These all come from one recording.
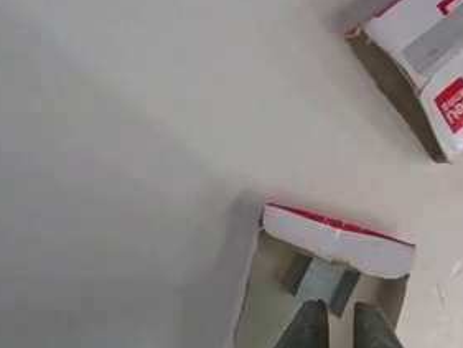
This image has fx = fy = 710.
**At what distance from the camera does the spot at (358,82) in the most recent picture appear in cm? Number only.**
17.8

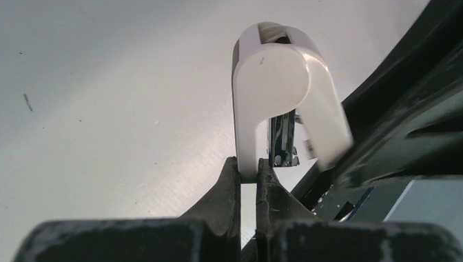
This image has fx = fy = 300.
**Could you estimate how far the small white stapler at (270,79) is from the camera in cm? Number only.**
9.6

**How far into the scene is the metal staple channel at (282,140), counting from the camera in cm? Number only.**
12.1

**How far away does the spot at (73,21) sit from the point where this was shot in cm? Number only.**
22.2

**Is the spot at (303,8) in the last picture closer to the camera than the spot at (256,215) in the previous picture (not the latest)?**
no

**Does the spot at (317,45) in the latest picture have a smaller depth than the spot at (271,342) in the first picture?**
no

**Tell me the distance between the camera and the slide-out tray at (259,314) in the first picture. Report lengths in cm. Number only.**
17.1

